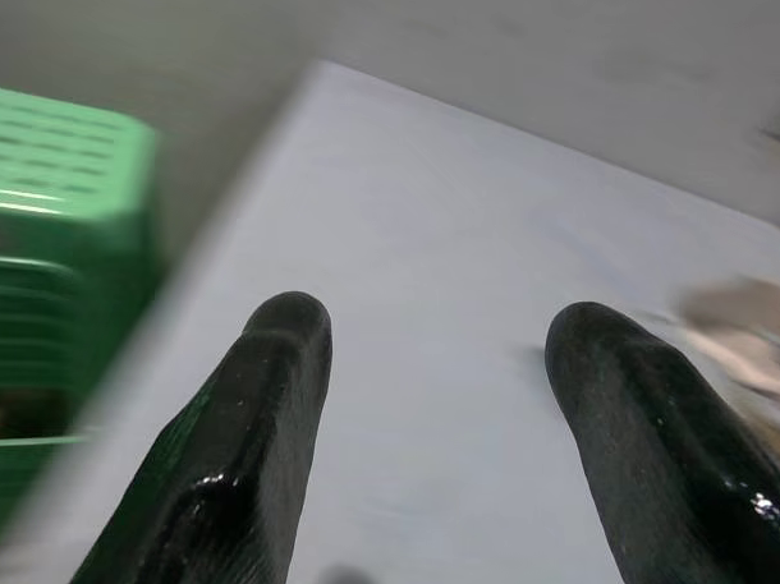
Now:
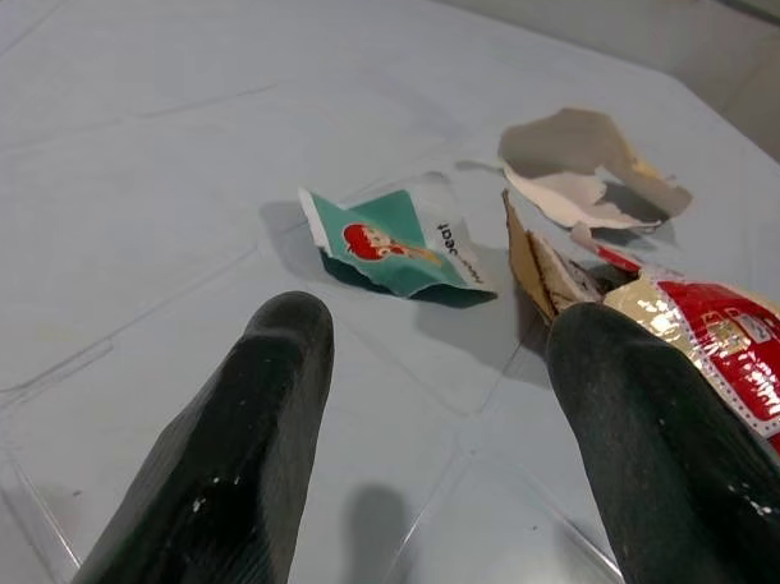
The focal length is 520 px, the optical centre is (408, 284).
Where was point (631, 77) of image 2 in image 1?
[737, 224]
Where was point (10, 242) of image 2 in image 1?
[349, 374]
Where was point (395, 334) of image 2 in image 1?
hidden
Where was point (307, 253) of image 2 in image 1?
hidden
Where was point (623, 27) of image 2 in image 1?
[728, 177]
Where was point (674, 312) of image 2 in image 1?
out of view
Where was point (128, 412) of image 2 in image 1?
[485, 553]
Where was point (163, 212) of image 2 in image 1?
[442, 353]
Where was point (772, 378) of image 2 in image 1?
out of view
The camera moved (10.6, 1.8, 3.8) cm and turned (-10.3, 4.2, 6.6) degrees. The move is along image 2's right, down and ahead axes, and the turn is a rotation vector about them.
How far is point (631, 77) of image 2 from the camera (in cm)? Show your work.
In image 1: (737, 224)
Lens distortion: small
Corrected for the turn = (737, 224) rotated by (10.3, -4.2, -6.6) degrees = (684, 95)
Disparity in x = 684 − 631 = 53 px
Pixels from centre = 684 − 408 = 276 px
Depth = (focal length × move right − pixels from centre × move ahead) / disparity = (520 × 10.6 − 276 × 3.8) / 53 = (5512 − 1048.8) / 53 = 4463.2 / 53 = 84.2 cm
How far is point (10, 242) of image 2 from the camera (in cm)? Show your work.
In image 1: (349, 374)
Lens distortion: small
Corrected for the turn = (349, 374) rotated by (10.3, -4.2, -6.6) degrees = (317, 289)
Disparity in x = 317 − 10 = 307 px
Pixels from centre = 317 − 408 = -91 px
Depth = (focal length × move right − pixels from centre × move ahead) / disparity = (520 × 10.6 − (-91) × 3.8) / 307 = (5512 − (-345.8)) / 307 = 5857.8 / 307 = 19.1 cm
